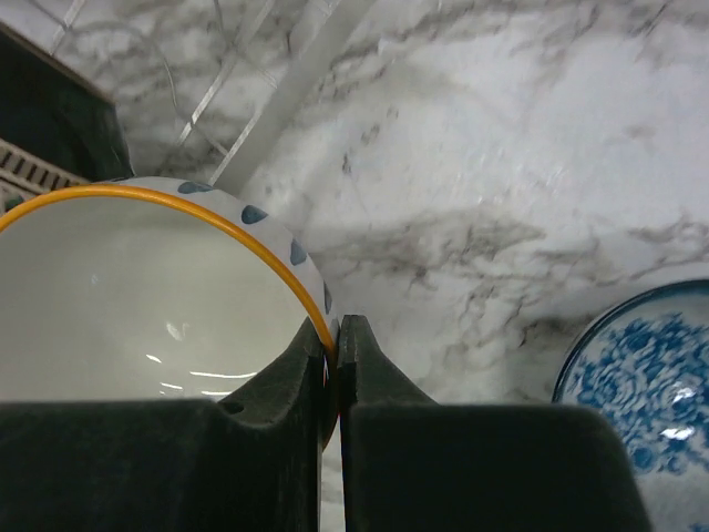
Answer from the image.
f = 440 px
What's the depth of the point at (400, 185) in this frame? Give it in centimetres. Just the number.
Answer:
23.4
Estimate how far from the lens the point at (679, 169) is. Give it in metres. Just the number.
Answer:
0.213
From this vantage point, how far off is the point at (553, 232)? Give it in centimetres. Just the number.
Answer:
22.4
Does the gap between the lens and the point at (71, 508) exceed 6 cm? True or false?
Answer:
False
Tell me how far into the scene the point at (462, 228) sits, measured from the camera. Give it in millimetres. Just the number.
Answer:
231
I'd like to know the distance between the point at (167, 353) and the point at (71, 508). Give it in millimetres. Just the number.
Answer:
146
